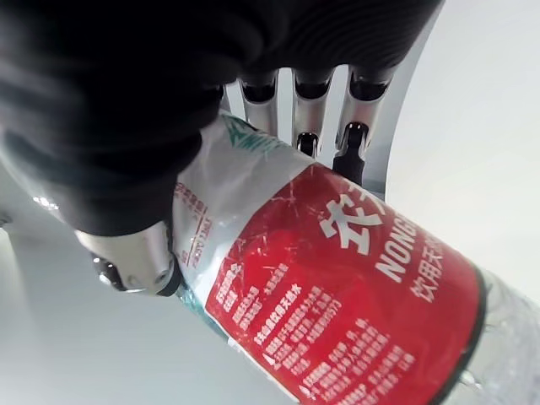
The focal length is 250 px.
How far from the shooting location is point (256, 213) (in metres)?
0.082

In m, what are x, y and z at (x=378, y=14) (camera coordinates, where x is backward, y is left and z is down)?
(-0.065, -0.030, -0.051)

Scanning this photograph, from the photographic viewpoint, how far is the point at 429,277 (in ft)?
0.266

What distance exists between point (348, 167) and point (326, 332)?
0.297ft

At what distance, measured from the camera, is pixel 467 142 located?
31.0cm

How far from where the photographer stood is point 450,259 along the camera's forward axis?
8.5 centimetres

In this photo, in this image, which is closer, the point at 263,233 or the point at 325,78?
the point at 263,233

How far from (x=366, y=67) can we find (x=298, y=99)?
49 mm

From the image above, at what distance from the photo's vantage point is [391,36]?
75mm

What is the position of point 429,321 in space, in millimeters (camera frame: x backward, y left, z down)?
(-75, -49, 33)

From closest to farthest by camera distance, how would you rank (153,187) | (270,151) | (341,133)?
(153,187)
(270,151)
(341,133)

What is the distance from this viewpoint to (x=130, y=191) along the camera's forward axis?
60 millimetres

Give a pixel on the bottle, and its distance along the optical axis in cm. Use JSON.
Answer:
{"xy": [337, 312], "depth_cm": 7.8}

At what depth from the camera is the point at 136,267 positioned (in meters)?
0.084

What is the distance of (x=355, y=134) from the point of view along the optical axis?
13.6cm

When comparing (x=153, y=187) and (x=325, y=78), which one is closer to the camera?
(x=153, y=187)

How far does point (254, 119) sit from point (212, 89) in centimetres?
9.6

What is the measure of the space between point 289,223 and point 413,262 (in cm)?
4.3
